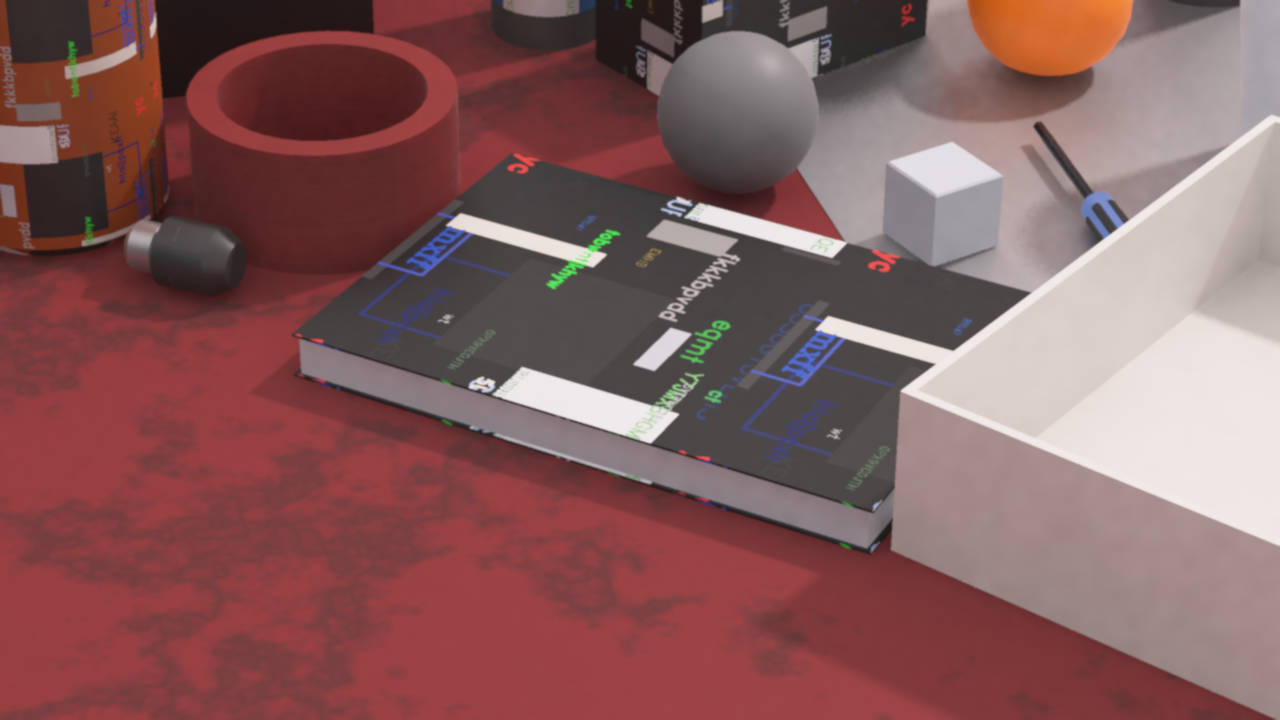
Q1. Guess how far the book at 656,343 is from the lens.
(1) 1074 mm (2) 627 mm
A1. (1)

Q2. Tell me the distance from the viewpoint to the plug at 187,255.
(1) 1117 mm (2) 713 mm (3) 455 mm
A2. (1)

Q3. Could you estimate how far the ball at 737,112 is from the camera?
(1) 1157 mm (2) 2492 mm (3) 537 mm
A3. (1)

